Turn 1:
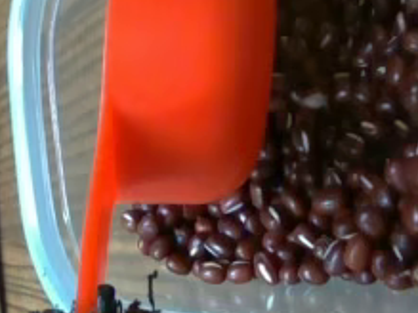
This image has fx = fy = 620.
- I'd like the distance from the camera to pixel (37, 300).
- roughly 32.1 cm
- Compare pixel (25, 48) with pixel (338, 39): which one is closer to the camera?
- pixel (338, 39)
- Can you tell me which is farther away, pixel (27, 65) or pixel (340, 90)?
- pixel (27, 65)
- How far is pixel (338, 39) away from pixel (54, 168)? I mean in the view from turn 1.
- roughly 8.3 cm
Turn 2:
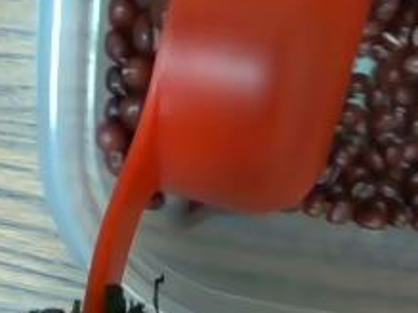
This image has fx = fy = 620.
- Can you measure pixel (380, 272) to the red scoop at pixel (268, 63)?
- roughly 10.3 cm
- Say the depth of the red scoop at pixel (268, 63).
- roughly 10.6 cm
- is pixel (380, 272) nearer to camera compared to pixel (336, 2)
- no
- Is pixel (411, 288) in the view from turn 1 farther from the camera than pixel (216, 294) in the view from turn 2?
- no
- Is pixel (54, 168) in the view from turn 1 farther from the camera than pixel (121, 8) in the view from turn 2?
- yes
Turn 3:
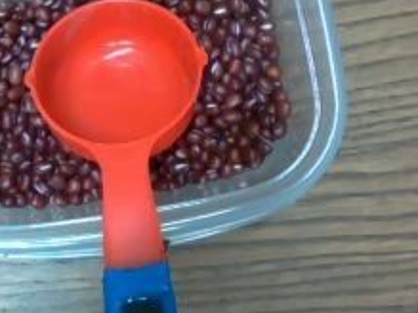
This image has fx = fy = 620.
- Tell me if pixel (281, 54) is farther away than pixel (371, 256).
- no
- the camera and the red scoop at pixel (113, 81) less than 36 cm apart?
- yes
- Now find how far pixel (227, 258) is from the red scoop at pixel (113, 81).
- roughly 9.7 cm
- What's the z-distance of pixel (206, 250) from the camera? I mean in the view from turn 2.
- roughly 18.7 cm
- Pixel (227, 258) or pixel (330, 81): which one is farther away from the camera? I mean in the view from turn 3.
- pixel (227, 258)
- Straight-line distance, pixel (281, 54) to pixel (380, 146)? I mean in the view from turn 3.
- roughly 7.7 cm
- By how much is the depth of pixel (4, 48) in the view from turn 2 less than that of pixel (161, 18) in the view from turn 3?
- 6.6 cm
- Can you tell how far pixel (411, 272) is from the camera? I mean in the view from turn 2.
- roughly 18.9 cm
